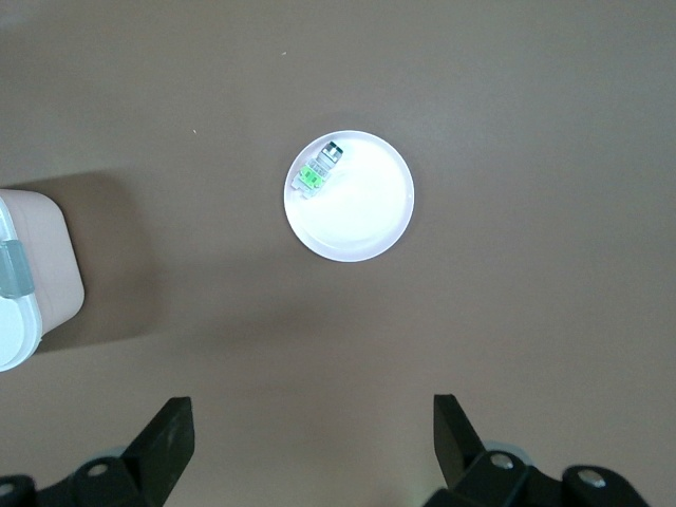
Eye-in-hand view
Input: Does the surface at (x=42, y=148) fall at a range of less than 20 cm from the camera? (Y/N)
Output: N
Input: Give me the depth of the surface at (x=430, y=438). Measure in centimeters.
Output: Around 65.6 cm.
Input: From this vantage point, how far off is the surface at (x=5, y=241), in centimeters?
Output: 45.6 cm from the camera.
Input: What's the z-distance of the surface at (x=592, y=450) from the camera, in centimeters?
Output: Approximately 65.7 cm.
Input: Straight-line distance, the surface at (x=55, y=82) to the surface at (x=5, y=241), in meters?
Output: Roughly 0.260 m in a straight line.
